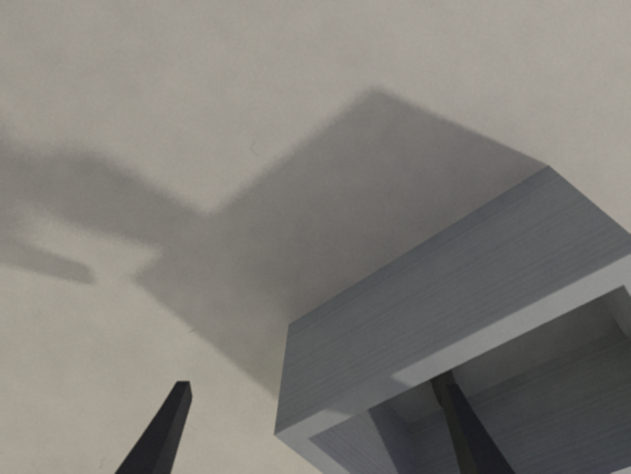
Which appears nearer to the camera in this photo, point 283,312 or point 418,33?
point 418,33

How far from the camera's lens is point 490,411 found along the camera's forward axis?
0.566ft

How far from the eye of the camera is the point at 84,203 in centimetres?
14.8

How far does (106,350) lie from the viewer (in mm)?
182

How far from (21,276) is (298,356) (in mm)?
109

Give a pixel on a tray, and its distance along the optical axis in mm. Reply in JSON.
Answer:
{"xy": [459, 315], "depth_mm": 114}

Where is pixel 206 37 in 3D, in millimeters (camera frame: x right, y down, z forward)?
(-30, -55, 120)

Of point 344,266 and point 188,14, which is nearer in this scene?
point 188,14

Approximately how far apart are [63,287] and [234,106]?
0.100 m

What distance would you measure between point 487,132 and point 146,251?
121 millimetres

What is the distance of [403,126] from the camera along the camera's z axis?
5.15 inches

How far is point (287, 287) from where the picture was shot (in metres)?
0.162

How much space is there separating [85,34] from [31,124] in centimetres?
3.5

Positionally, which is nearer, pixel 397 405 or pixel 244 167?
pixel 244 167

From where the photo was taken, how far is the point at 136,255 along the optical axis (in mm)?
158

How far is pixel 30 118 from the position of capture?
134 mm

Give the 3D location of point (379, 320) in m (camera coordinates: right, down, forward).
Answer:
(0.020, 0.026, 0.135)

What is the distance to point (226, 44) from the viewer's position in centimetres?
12.1
